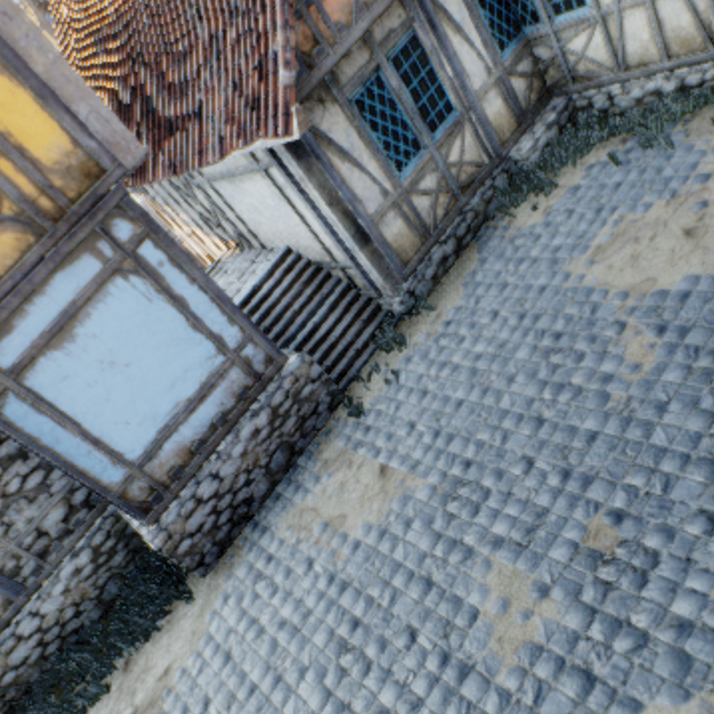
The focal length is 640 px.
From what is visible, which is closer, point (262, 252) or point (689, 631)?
point (689, 631)

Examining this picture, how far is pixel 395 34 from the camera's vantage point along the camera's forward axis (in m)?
9.66

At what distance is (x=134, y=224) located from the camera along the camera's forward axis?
8.14 meters

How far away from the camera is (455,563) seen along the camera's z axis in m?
6.29

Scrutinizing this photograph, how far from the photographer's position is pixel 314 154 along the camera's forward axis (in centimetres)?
912

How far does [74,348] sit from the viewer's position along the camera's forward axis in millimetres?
7859

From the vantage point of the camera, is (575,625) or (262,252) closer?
(575,625)

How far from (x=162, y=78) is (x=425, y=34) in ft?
12.9

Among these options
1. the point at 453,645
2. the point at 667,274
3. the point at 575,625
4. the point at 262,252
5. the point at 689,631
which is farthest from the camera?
the point at 262,252

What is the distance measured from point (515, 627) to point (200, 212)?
384 inches

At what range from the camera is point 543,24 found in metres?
10.7

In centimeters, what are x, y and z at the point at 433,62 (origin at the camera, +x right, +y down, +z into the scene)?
(117, -414, 1010)

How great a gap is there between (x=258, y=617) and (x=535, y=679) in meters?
3.79

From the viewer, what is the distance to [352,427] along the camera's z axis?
29.8 ft

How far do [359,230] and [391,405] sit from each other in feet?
8.61

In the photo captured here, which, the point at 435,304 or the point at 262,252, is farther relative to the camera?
the point at 262,252

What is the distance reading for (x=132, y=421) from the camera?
828 cm

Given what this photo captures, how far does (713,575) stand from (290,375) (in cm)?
605

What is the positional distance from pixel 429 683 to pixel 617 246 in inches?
232

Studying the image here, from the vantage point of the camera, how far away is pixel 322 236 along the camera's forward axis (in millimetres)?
10077

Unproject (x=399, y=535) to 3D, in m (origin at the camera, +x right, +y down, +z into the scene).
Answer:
(0.50, 2.06, 7.05)

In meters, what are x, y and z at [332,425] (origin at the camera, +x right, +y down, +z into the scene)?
(-0.35, 1.07, 9.44)

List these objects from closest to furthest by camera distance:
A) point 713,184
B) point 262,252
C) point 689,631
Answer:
point 689,631, point 713,184, point 262,252
